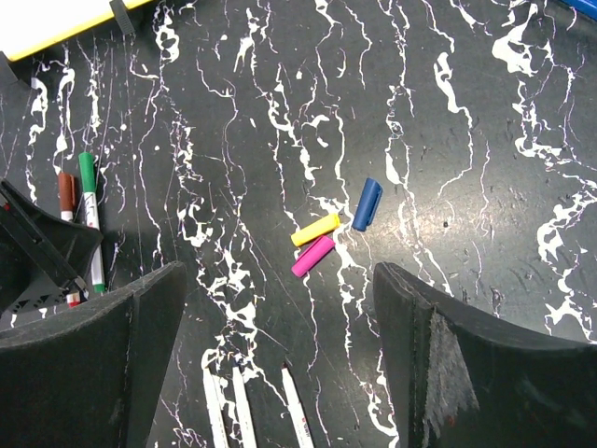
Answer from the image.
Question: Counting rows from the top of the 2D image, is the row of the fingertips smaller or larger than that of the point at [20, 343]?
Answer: The row number is smaller for the fingertips.

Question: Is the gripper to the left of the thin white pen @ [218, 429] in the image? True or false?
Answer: false

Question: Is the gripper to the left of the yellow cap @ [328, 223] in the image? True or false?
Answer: true

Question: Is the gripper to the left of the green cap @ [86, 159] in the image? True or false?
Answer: false

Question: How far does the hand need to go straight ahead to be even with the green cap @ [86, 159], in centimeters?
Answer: Around 21.0cm to go.

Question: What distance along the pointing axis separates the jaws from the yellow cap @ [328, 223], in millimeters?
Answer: Approximately 110mm.

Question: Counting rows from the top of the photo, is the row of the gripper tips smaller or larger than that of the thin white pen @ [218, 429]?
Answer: The row number is smaller for the gripper tips.

